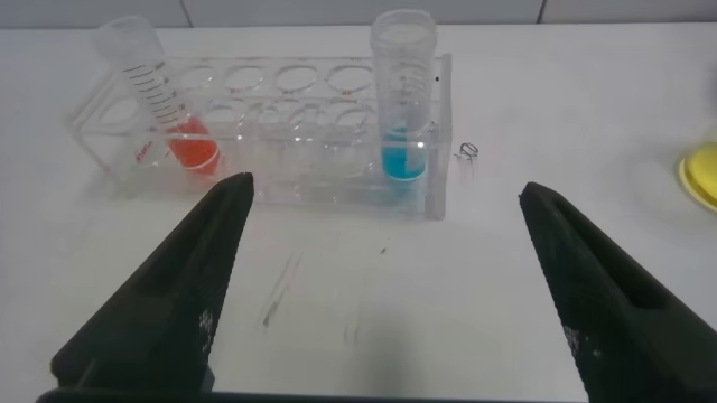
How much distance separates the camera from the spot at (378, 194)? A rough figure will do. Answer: 0.26m
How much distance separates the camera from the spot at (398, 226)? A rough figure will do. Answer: 0.25m
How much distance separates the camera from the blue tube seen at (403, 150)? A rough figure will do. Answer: 0.21m
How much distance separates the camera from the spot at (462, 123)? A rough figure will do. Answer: 0.30m
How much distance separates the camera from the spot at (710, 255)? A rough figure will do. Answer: 0.21m
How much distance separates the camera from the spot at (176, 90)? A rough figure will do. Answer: 0.21m
